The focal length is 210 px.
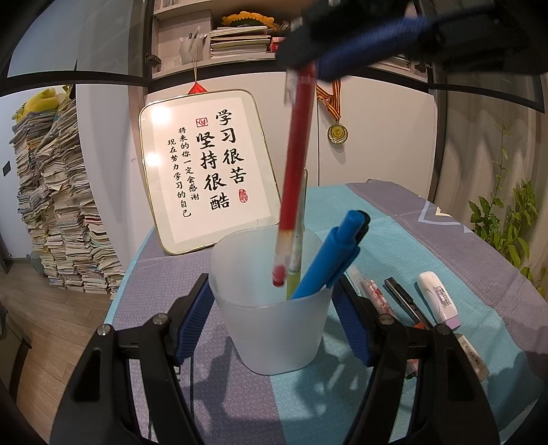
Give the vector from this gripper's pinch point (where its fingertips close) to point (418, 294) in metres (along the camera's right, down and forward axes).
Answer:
(0.158, 0.044, 0.052)

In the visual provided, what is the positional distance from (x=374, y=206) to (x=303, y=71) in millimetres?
360

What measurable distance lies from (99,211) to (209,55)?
0.63 m

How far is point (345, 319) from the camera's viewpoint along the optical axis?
0.09m

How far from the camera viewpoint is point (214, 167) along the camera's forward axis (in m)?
0.29

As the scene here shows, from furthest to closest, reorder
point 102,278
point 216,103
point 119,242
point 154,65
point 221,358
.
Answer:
point 102,278
point 119,242
point 154,65
point 216,103
point 221,358

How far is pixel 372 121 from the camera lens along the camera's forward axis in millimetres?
582

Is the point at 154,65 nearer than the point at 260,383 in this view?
No

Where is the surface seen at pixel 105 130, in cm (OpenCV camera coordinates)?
(-50.0, -27.3, 42.2)

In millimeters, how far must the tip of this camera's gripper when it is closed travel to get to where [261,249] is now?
21

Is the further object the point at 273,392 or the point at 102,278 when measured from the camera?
the point at 102,278

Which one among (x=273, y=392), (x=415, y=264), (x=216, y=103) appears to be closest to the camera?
(x=273, y=392)

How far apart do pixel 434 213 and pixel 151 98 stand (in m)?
0.78

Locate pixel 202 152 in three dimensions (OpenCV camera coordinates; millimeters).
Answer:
(-107, -104, 283)

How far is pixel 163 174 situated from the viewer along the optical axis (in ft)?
0.86

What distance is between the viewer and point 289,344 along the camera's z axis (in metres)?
0.10

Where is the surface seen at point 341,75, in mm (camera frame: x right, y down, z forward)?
(28, -63, 70)

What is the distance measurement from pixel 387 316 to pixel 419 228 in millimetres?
299

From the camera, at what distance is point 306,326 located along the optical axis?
0.10 meters

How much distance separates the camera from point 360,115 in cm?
57.0

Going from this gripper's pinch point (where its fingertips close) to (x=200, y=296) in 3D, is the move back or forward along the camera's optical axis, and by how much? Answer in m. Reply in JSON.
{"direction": "back", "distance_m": 0.038}

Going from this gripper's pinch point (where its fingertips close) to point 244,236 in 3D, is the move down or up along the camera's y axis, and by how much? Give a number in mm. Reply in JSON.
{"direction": "up", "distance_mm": 26}

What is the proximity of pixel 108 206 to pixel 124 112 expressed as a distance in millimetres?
308

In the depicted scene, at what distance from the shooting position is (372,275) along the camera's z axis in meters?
0.22

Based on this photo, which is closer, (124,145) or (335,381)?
(335,381)

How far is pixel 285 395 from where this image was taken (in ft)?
0.38

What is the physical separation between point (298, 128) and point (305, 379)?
0.17 m
